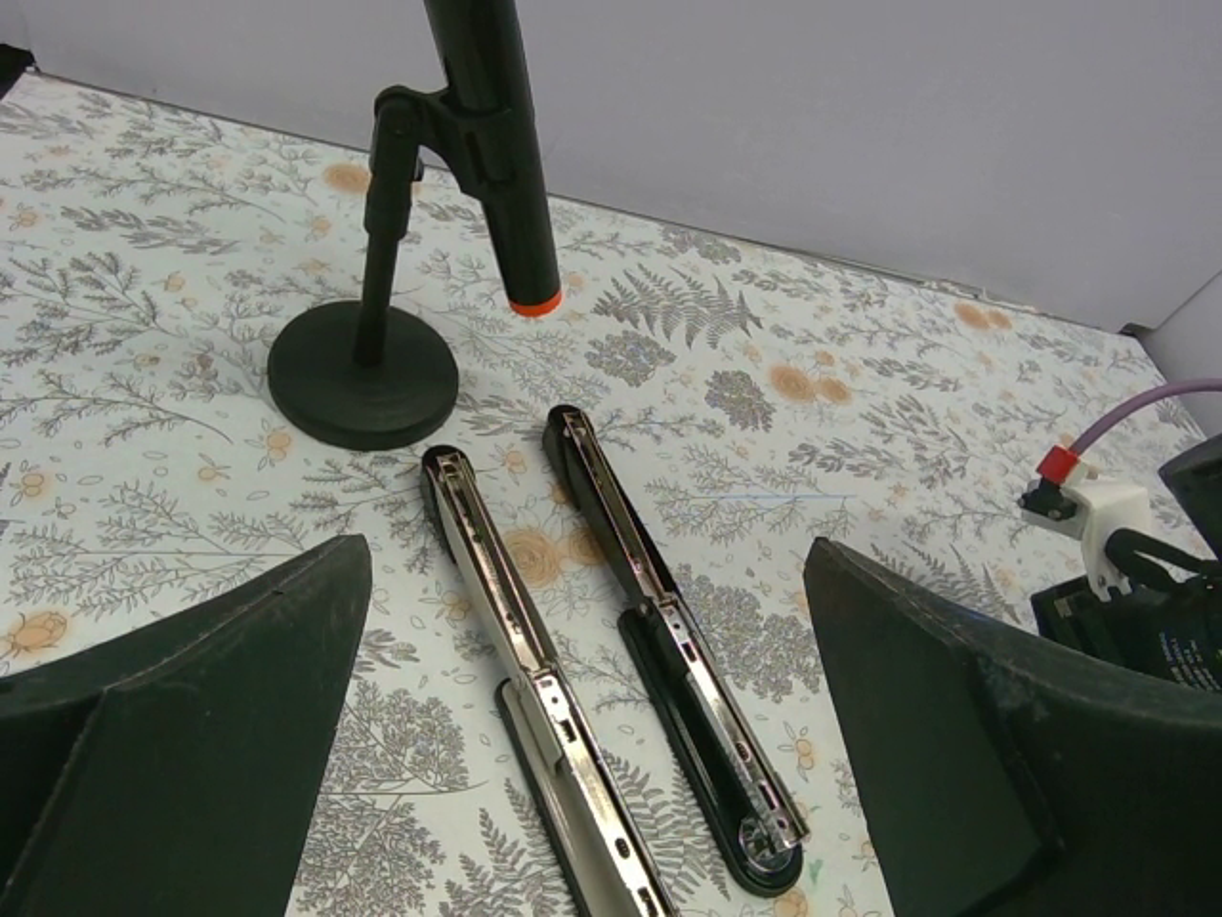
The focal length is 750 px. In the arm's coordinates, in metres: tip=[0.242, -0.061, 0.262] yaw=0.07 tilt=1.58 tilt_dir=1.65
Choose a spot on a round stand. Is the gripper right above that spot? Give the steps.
Round stand: at (388, 405)
Spot straight below the gripper: (411, 845)
Error right in the picture ≈ -0.055 m
Error up in the picture ≈ 0.231 m
Picture right, in the arm's axes = (cos(yaw), sin(yaw)) = (cos(0.07), sin(0.07)) = (0.998, 0.070)
Picture up, in the arm's axes = (-sin(yaw), cos(yaw)) = (-0.070, 0.998)
Move = error right × picture right + error up × picture up = -0.055 × (0.998, 0.070) + 0.231 × (-0.070, 0.998) = (-0.071, 0.227) m
New position = tip + move = (0.242, -0.061) + (-0.071, 0.227) = (0.171, 0.166) m
Distance to move = √((-0.071)² + 0.227²) = 0.238 m
Lined up (within 0.02 m)? 0.238 ≥ 0.02, so no
